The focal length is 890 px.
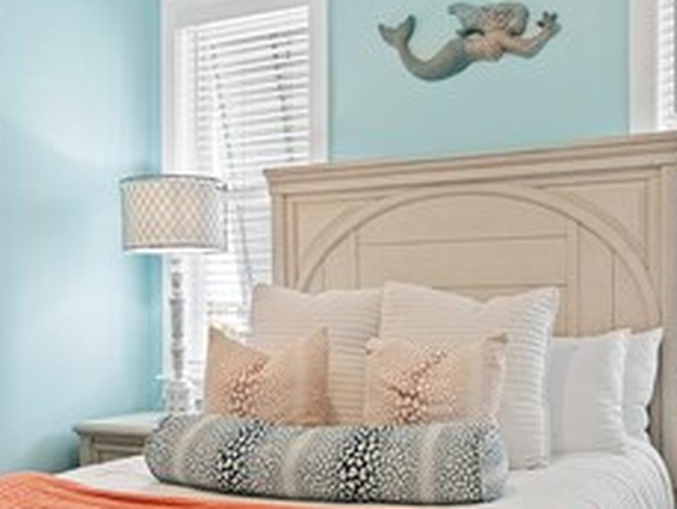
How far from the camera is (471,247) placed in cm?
313

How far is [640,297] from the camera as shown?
2.85 metres

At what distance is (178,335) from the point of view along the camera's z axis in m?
4.09

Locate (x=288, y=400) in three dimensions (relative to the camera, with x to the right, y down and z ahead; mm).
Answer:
(-129, 398, 2393)

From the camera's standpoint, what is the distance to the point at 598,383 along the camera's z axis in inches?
99.3

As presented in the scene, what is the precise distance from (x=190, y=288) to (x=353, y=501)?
2253 mm

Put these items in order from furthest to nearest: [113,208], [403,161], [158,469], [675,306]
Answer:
[113,208], [403,161], [675,306], [158,469]

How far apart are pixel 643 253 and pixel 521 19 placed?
97cm

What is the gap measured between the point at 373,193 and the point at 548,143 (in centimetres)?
66

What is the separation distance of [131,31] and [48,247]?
1076 millimetres

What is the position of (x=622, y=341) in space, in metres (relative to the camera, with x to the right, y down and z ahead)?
(0.86, 0.27, 2.62)

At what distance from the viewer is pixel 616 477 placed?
84.3 inches

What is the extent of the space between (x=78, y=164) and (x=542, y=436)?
2355 millimetres

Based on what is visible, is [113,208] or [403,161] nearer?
[403,161]

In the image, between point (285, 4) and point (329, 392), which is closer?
point (329, 392)

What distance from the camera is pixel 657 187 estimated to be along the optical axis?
284cm

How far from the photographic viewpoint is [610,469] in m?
2.21

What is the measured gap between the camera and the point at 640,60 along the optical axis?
9.91 ft

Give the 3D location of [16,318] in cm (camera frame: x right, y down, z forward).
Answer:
(-123, 26, 355)

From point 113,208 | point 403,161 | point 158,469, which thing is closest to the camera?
point 158,469

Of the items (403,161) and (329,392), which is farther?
(403,161)

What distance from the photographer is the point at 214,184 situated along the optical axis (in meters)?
3.61

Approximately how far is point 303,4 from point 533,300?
5.93 feet
